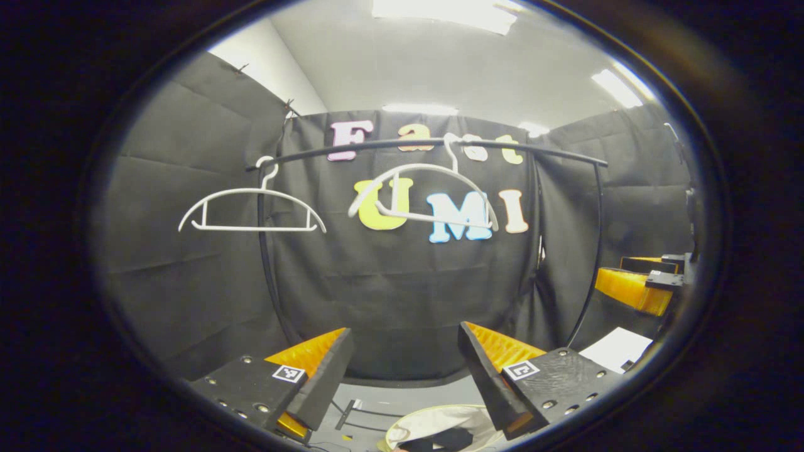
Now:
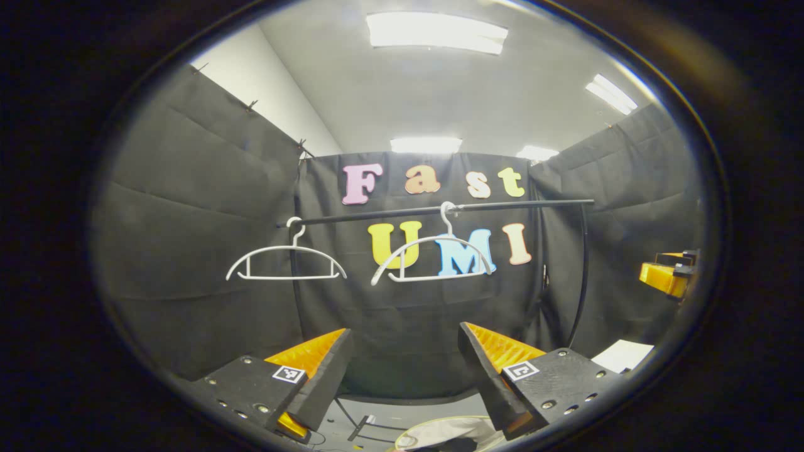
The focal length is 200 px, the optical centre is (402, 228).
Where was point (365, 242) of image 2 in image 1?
[350, 199]
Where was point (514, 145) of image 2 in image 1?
[513, 120]
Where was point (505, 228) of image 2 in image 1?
[501, 194]
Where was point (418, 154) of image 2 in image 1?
[412, 114]
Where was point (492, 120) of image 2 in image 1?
[491, 92]
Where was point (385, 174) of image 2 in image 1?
[376, 131]
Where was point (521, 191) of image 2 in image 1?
[519, 158]
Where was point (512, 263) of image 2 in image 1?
[508, 231]
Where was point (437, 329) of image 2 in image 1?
[426, 299]
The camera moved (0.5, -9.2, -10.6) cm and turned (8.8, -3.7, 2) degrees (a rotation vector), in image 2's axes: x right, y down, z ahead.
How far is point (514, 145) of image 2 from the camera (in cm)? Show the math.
In image 1: (513, 120)
Lens distortion: too large to triangulate
Estimated depth ≈ 263.4 cm
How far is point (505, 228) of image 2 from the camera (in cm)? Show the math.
In image 1: (501, 194)
Lens distortion: too large to triangulate
Estimated depth ≈ 119.3 cm
